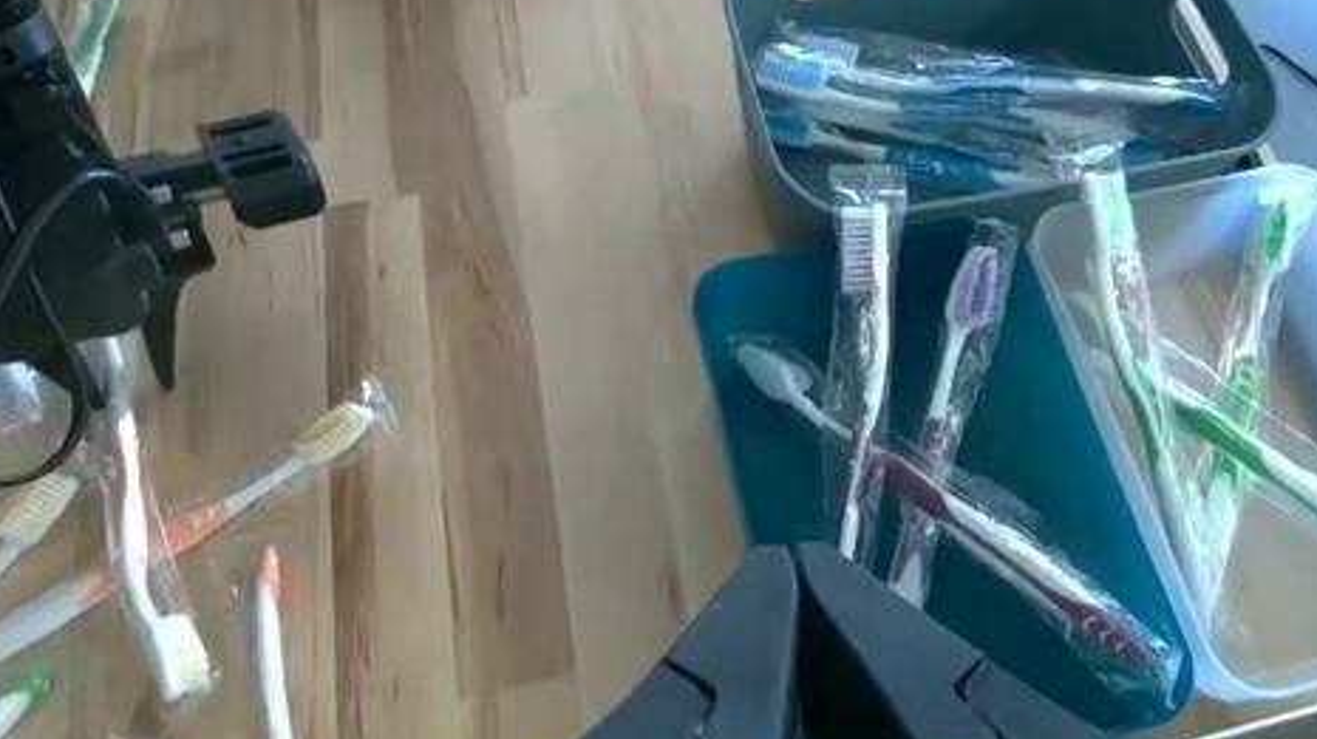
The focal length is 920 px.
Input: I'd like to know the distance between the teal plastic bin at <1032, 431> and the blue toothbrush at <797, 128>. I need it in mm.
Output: It comes to 179 millimetres.
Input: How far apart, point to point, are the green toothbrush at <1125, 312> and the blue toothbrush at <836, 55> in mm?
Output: Somewhere around 172 millimetres.
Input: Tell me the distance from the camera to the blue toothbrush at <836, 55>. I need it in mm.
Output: Estimated at 402 millimetres.
